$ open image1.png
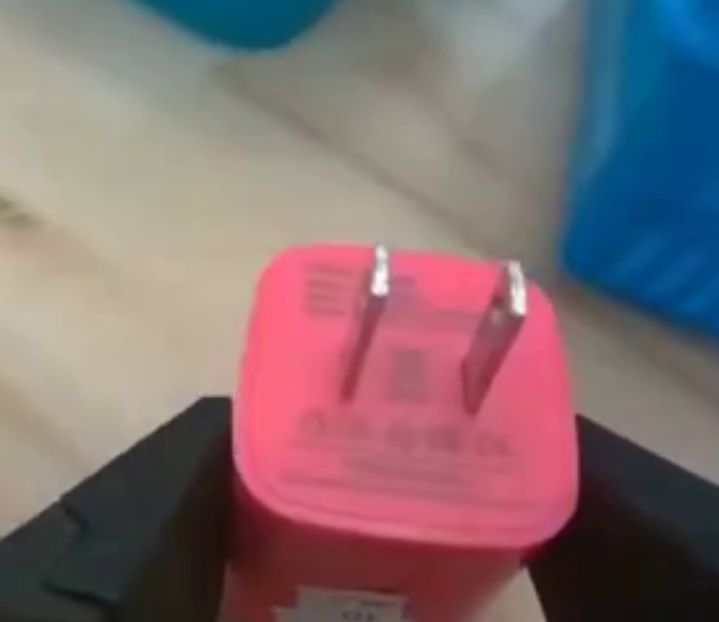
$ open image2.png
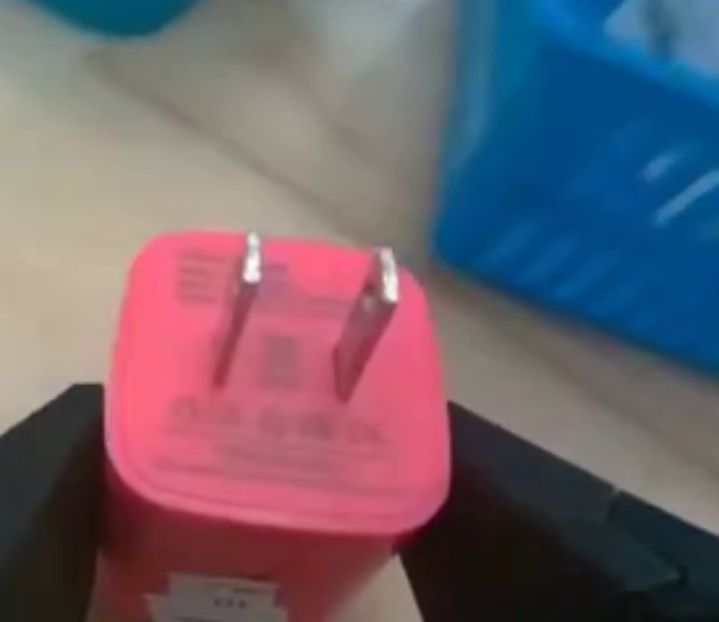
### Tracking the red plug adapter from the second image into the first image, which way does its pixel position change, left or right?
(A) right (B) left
A

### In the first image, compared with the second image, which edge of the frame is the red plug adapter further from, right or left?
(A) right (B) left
B

